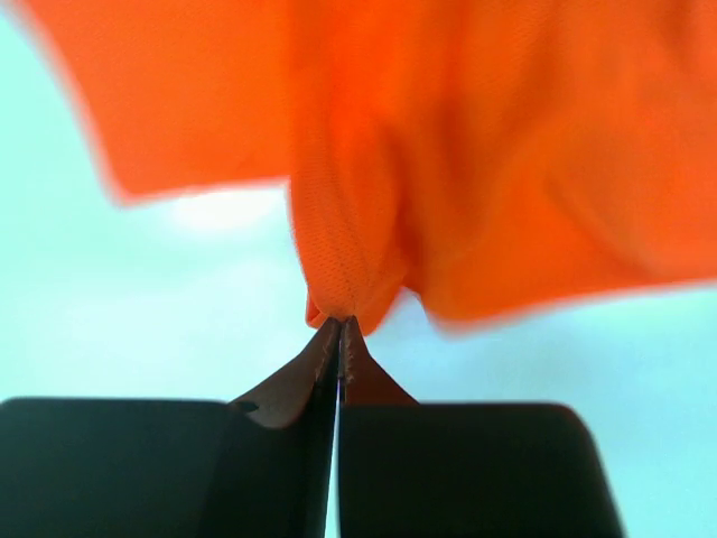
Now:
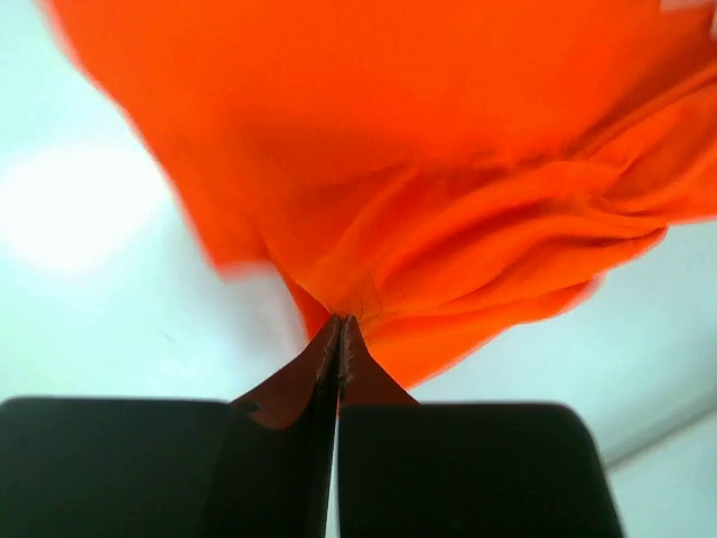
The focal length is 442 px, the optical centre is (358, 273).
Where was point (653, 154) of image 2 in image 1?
out of view
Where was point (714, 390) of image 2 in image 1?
out of view
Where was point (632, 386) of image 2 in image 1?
out of view
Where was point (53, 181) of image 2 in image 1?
out of view
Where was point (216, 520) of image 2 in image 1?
on the gripper
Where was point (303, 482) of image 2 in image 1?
on the gripper
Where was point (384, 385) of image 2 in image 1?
on the gripper
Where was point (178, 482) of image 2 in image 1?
on the gripper
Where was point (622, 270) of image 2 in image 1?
out of view
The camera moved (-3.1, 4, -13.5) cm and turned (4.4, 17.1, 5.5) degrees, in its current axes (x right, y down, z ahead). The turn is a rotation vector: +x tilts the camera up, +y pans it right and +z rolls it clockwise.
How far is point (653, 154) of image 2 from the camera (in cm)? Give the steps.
Same point in image 1: out of view, so can't triangulate
Depth ~ 30.2 cm
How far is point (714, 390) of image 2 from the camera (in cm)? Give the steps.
Same point in image 1: out of view, so can't triangulate
Depth ~ 51.3 cm
